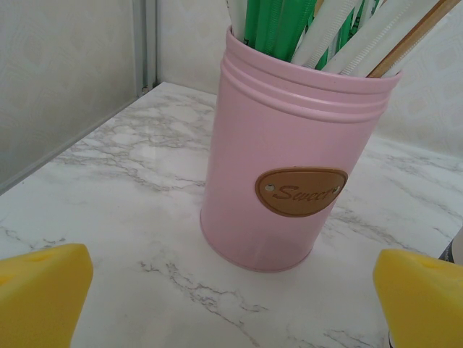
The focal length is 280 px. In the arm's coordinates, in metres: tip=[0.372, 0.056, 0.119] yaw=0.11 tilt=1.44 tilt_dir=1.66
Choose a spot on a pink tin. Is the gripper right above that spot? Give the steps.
Pink tin: at (290, 167)
Spot straight below the gripper: below the image
Error right in the image ≈ 0.032 m
Error up in the image ≈ 0.071 m
Image right, in the arm's axes = (cos(yaw), sin(yaw)) = (cos(0.11), sin(0.11)) = (0.994, 0.110)
Image up, in the arm's axes = (-sin(yaw), cos(yaw)) = (-0.110, 0.994)
Move = error right * image right + error up * image up = 0.032 * (0.994, 0.110) + 0.071 * (-0.110, 0.994) = (0.024, 0.074) m
Target = tip + move = (0.372, 0.056) + (0.024, 0.074) = (0.396, 0.130) m
Length of the move = sqrt(0.024^2 + 0.074^2) = 0.078 m
Lined up (within 0.02 m)? 0.078 >= 0.02, so no
